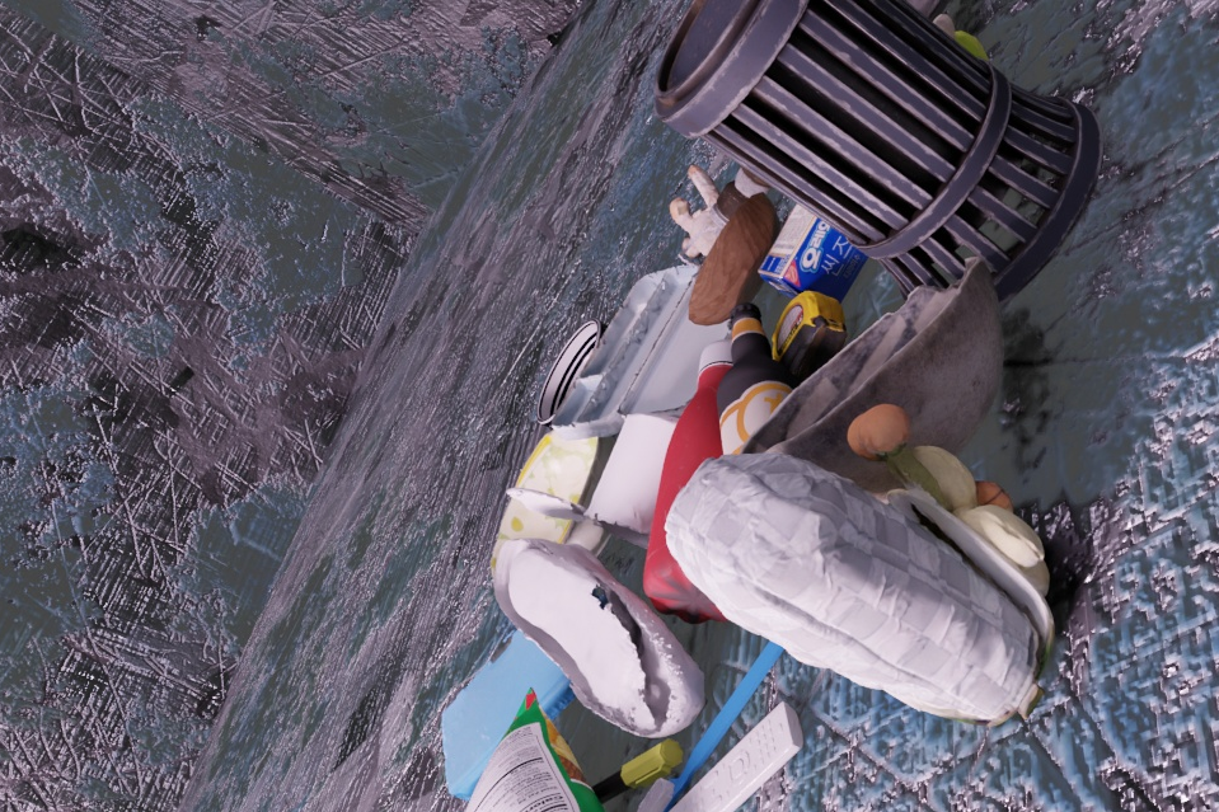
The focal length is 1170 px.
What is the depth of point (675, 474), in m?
0.81
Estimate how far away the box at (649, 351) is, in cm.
104.2
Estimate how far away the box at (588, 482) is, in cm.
94.1
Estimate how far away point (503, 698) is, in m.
0.98
